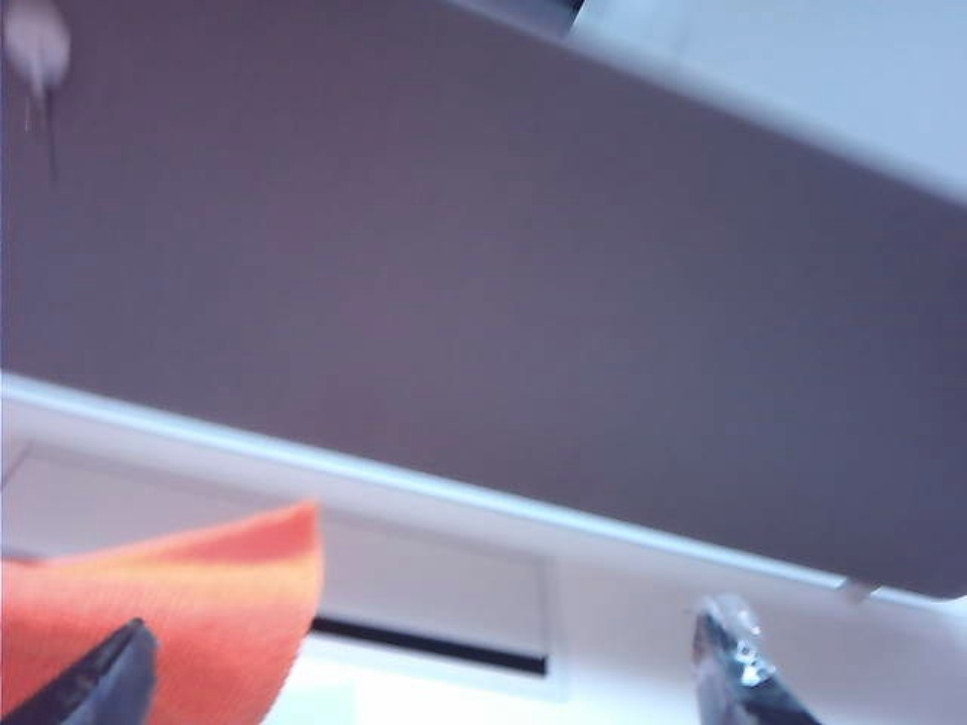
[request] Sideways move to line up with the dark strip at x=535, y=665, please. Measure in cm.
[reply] Maybe 3.4cm to the right.
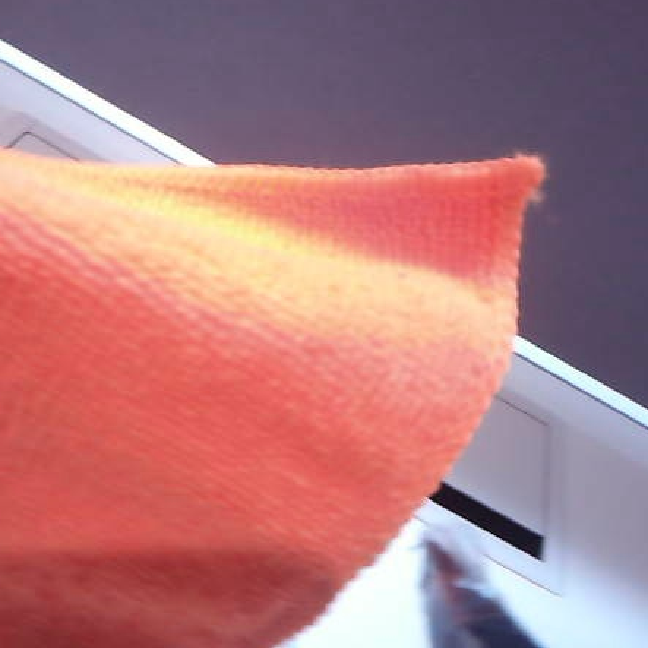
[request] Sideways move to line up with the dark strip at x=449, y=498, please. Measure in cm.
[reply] Maybe 11.8cm to the right.
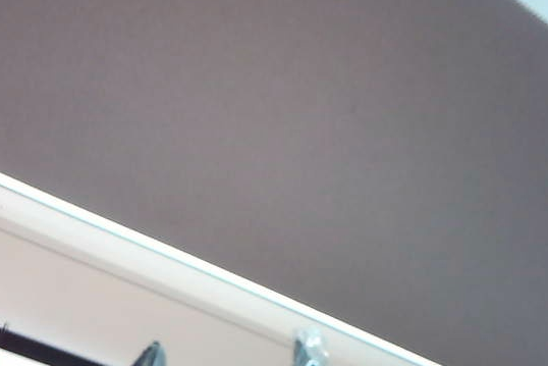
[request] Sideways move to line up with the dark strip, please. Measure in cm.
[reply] Maybe 15.2cm to the left.
